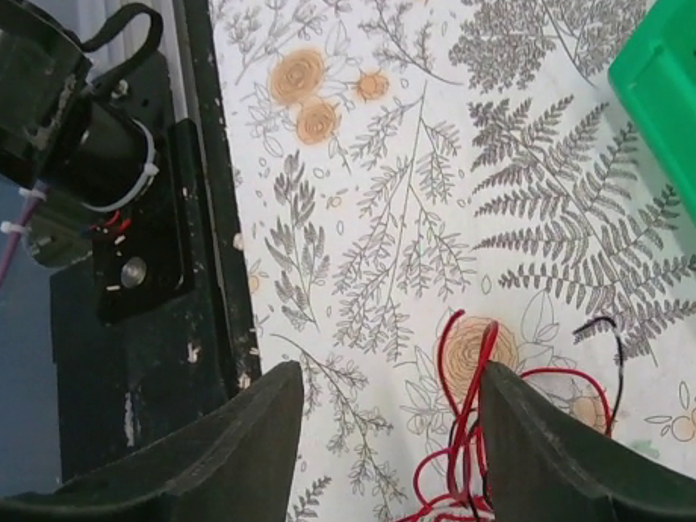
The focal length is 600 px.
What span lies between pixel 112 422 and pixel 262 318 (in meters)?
0.114

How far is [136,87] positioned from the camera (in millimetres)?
443

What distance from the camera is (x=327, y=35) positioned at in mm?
383

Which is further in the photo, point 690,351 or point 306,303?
point 306,303

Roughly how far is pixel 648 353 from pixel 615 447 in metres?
0.175

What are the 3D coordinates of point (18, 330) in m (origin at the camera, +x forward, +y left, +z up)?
(0.418, 0.224, -0.048)

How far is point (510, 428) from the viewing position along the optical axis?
10.7 centimetres

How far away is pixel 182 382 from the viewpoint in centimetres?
34.7

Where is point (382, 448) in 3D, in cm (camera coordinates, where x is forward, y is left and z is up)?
(27.6, -1.6, -8.9)

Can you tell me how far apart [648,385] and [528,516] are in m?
0.173

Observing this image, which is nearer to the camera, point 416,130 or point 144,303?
point 416,130

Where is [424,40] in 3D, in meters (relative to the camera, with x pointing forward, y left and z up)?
(0.348, -0.045, 0.127)

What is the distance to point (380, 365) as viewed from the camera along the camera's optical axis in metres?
0.291

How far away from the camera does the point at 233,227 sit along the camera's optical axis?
1.212 feet

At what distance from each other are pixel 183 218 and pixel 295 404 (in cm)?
26.8

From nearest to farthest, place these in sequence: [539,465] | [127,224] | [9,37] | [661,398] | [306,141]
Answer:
[539,465]
[661,398]
[9,37]
[306,141]
[127,224]

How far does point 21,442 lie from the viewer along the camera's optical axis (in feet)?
1.252

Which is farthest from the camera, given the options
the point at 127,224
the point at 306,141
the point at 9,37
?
the point at 127,224

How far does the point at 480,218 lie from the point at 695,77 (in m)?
0.110

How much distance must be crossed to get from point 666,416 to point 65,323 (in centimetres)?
35.8

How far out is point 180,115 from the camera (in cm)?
42.4

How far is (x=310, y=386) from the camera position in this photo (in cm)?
30.4
